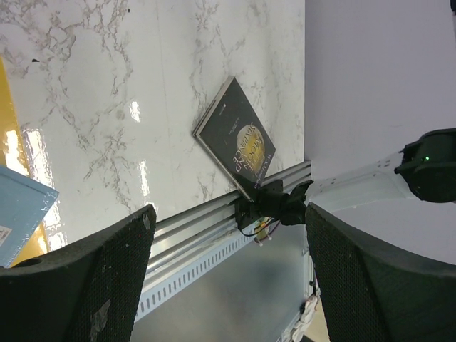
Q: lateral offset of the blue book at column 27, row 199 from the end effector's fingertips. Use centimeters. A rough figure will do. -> left by 19
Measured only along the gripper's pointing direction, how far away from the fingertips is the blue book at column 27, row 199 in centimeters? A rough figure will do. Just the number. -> 7
